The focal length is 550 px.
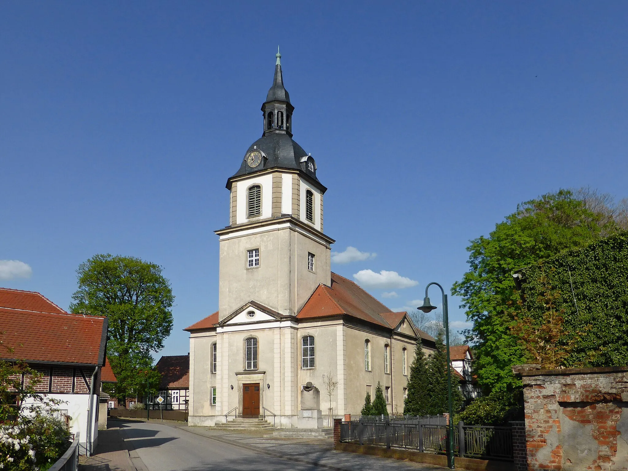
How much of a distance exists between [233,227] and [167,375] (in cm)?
2872

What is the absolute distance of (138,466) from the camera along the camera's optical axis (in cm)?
1731

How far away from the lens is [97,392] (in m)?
23.2

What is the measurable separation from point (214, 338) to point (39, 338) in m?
18.7

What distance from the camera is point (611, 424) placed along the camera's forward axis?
10.7m

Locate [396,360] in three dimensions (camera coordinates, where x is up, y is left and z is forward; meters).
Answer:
(-8.99, -5.95, 39.72)

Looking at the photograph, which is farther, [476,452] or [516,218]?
[516,218]

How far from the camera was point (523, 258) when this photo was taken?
101 feet

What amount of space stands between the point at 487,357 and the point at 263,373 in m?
13.0

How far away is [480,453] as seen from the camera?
16250 millimetres

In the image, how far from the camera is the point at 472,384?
61.2 m

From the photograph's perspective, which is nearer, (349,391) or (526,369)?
(526,369)

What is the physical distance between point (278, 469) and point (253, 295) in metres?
18.4

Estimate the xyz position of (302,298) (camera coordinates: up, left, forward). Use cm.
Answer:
(-390, 73, 3412)

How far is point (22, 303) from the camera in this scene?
87.8 feet

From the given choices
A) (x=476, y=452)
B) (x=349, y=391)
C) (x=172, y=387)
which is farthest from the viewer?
(x=172, y=387)

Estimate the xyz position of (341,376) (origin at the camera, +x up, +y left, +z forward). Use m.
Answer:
(-8.03, -1.55, 31.52)

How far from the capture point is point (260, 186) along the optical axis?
35.3 m

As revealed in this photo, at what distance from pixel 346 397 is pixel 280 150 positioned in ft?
52.2

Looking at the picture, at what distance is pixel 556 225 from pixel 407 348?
1555cm

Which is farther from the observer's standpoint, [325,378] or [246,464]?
[325,378]

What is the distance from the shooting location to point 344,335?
3219cm

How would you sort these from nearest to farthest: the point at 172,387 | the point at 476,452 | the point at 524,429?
the point at 524,429
the point at 476,452
the point at 172,387
